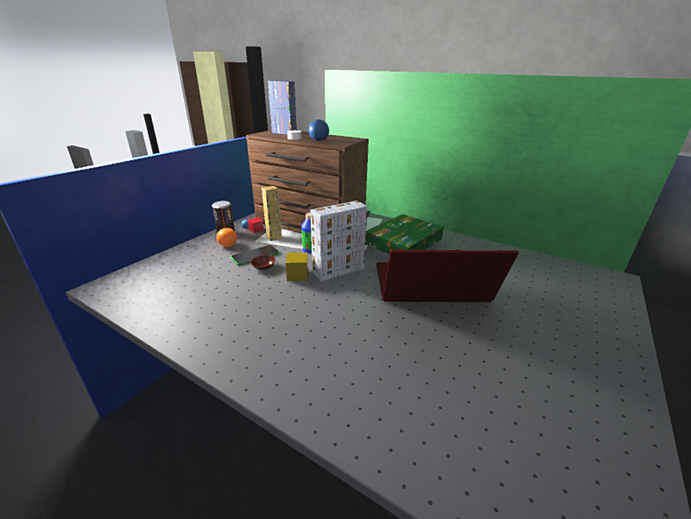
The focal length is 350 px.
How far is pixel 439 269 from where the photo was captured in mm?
882

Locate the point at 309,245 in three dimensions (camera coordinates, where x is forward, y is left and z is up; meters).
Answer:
(1.203, 0.123, 0.049)

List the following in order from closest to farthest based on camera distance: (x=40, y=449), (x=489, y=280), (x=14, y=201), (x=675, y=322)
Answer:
(x=489, y=280) < (x=14, y=201) < (x=40, y=449) < (x=675, y=322)

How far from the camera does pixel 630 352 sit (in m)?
0.819

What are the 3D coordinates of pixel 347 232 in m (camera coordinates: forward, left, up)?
(1.037, -0.006, 0.080)

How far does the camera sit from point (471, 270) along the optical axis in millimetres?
886

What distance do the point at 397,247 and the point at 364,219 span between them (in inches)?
7.96

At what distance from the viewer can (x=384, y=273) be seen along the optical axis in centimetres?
108.8

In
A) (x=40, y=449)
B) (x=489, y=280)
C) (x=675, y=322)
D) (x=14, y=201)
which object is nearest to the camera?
(x=489, y=280)

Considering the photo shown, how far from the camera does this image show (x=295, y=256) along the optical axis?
107.0 cm

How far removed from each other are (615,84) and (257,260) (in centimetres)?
132.9

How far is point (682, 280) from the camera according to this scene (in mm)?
2055

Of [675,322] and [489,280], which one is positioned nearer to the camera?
[489,280]

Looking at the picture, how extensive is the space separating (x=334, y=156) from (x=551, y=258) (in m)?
0.824

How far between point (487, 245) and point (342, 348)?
0.768 m

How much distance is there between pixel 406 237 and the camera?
122.7 cm

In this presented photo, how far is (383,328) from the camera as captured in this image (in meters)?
0.880

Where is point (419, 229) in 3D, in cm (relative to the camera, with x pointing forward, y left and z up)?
(128.8, -27.1, 10.9)

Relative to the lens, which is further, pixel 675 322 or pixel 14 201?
pixel 675 322

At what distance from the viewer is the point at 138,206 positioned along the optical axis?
4.255 feet

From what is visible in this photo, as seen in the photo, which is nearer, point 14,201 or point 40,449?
point 14,201

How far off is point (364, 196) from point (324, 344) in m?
0.705

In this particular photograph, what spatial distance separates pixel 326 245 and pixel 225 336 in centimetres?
37.0
